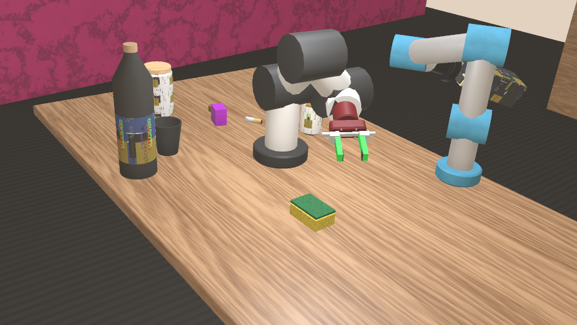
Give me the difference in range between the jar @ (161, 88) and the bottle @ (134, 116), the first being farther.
Around 35 cm.
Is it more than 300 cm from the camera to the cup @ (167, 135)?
No.
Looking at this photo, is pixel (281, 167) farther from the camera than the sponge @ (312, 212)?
Yes.
